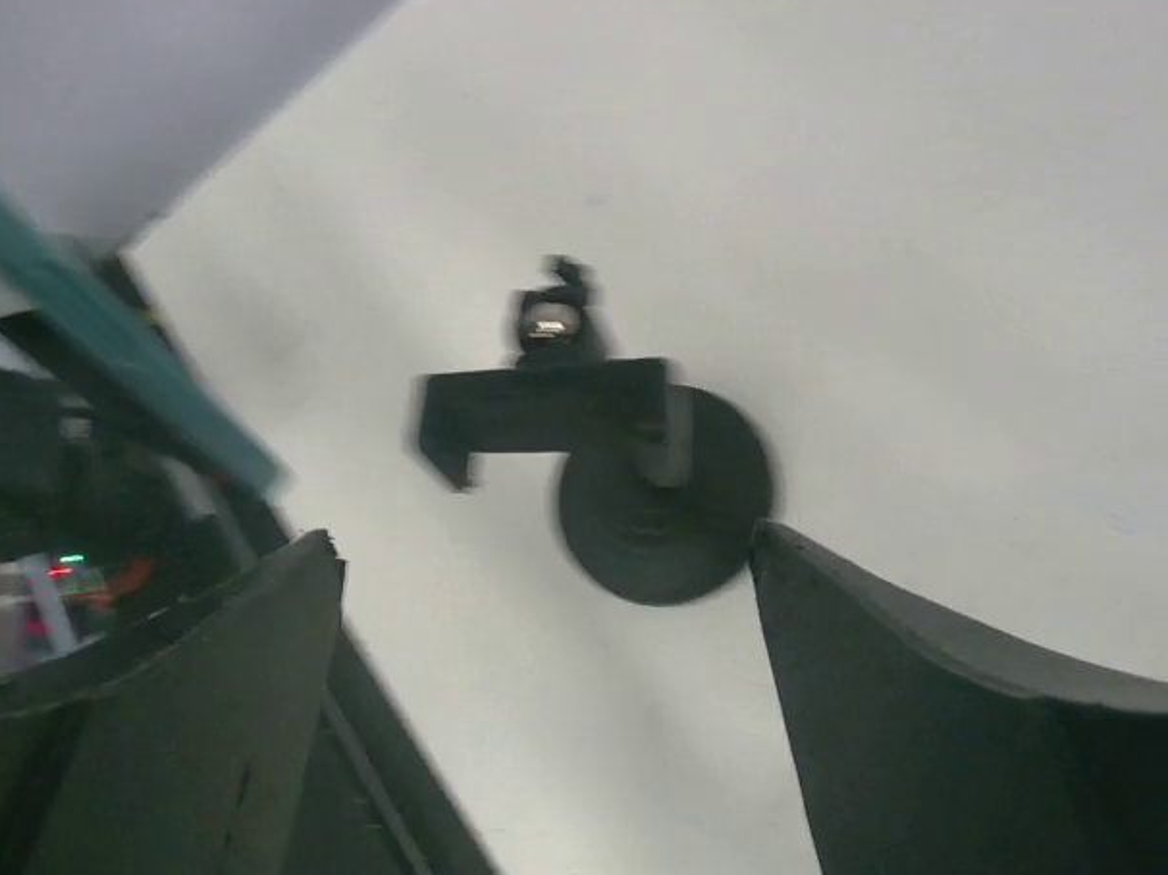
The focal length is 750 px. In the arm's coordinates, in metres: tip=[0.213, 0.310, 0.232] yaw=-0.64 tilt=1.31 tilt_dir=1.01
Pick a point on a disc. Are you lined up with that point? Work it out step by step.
Disc: pixel (660, 548)
Going straight down, the gripper lands at: (702, 676)
Gap right in the picture ~ -0.014 m
Gap up in the picture ~ 0.058 m
Picture right, in the arm's axes = (cos(yaw), sin(yaw)) = (cos(-0.64), sin(-0.64)) = (0.802, -0.597)
Picture up, in the arm's axes = (-sin(yaw), cos(yaw)) = (0.597, 0.802)
Move = gap right * picture right + gap up * picture up = -0.014 * (0.802, -0.597) + 0.058 * (0.597, 0.802) = (0.023, 0.055) m
Target = tip + move = (0.213, 0.310) + (0.023, 0.055) = (0.236, 0.365) m
Distance to move = sqrt(0.023**2 + 0.055**2) = 0.060 m
Lined up (within 0.02 m)? 0.060 >= 0.02, so no
